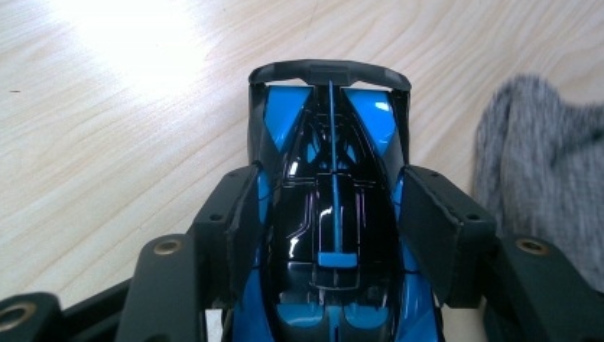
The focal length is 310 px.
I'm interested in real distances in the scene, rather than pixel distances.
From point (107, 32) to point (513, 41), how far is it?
0.264 meters

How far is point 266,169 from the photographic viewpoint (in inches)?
3.92

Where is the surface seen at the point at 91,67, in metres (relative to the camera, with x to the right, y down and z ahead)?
(-0.119, -0.059, 0.175)

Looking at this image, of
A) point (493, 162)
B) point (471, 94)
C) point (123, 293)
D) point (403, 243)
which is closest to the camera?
point (123, 293)

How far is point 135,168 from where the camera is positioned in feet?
0.467

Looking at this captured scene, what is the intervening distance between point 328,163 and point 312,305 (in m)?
0.040

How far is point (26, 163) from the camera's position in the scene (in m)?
0.140

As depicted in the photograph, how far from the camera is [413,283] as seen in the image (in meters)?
0.084

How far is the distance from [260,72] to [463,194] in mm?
86

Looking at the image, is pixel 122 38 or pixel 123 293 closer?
pixel 123 293

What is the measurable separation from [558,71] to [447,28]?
73 millimetres

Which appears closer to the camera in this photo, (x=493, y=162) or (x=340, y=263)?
(x=340, y=263)

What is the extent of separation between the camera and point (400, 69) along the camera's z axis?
0.615 ft

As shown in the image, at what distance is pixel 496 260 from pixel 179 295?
0.203 ft

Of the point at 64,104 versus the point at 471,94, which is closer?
the point at 64,104

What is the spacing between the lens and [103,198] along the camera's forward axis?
134 mm

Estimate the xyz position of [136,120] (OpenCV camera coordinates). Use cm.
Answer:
(-8.3, -2.5, 15.6)

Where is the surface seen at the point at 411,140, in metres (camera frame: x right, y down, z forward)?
(0.055, -0.015, 0.159)

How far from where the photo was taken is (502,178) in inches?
5.66

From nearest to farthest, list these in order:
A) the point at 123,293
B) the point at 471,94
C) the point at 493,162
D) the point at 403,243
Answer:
the point at 123,293
the point at 403,243
the point at 493,162
the point at 471,94

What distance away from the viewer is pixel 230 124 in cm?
15.8

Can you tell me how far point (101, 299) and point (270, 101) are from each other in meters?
0.080

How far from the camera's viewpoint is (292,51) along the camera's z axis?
0.191 metres
